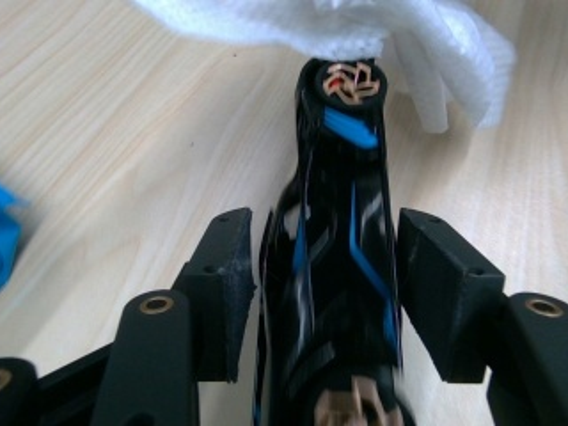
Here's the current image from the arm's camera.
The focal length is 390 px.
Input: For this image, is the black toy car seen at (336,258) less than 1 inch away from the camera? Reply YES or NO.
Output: NO
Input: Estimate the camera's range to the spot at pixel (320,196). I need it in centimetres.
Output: Close to 8.4 centimetres.
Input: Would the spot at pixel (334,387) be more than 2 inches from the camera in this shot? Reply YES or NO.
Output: YES
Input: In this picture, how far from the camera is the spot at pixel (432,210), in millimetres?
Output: Roughly 164 millimetres from the viewpoint.
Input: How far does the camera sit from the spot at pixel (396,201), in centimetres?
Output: Somewhere near 16.6 centimetres.
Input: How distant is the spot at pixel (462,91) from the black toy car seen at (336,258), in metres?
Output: I get 0.086 metres.
